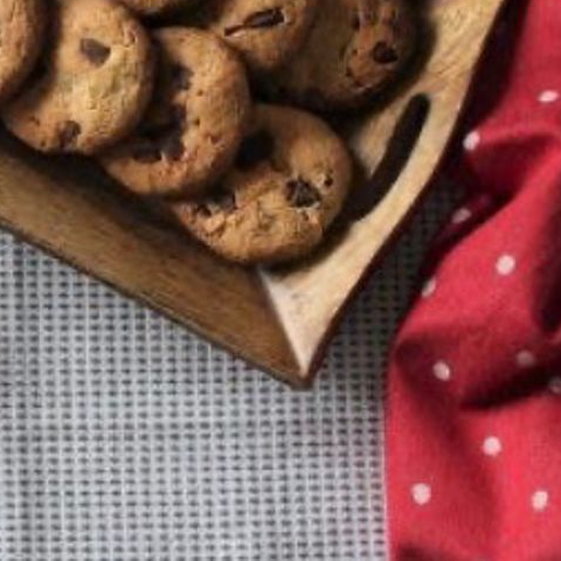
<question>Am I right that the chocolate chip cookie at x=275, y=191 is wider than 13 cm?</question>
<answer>No</answer>
